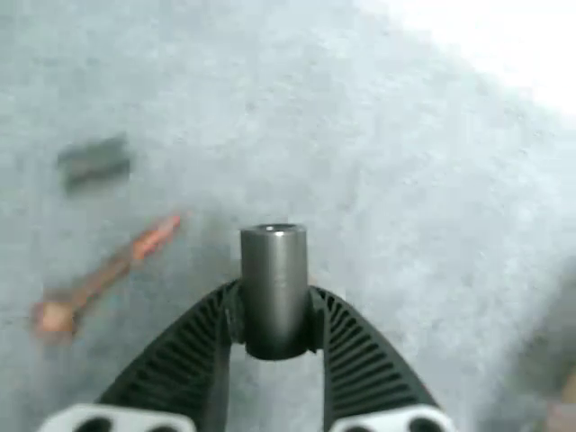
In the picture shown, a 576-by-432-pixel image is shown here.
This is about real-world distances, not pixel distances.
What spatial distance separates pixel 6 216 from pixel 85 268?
0.05 meters

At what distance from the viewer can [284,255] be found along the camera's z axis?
0.12m

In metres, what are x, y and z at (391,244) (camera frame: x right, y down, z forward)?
(0.054, 0.016, 0.237)

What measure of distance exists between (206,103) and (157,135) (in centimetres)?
4.6

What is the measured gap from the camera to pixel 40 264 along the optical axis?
0.18 m

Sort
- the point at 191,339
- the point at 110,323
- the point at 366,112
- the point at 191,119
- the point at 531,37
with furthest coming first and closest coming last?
the point at 531,37 → the point at 366,112 → the point at 191,119 → the point at 110,323 → the point at 191,339

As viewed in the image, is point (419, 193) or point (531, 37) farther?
point (531, 37)

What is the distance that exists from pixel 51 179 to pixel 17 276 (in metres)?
0.06

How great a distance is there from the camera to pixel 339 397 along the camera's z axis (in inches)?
3.34

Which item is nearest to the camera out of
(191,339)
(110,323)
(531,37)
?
(191,339)

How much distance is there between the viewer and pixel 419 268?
231 millimetres

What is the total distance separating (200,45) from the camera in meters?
0.32

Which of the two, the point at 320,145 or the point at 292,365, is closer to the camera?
the point at 292,365

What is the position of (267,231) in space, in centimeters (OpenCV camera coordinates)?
(-0.9, 0.4, 11.8)

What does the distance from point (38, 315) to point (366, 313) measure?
0.483ft

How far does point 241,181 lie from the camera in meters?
0.24

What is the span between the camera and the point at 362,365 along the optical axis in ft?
0.31

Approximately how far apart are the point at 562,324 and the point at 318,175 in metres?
0.17

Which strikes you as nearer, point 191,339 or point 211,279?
point 191,339

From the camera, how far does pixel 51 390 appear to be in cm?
15.4

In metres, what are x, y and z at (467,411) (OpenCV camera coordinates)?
(0.077, 0.089, 0.186)

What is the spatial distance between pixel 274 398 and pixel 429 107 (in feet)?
0.87

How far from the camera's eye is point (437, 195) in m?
0.27
